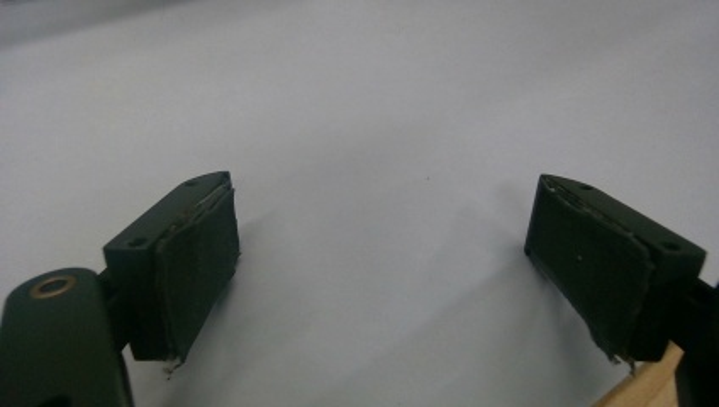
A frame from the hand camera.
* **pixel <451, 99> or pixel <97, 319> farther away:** pixel <451, 99>
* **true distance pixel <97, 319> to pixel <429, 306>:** 0.071 m
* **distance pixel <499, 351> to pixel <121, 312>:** 0.080 m
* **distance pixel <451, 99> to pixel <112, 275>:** 0.121 m
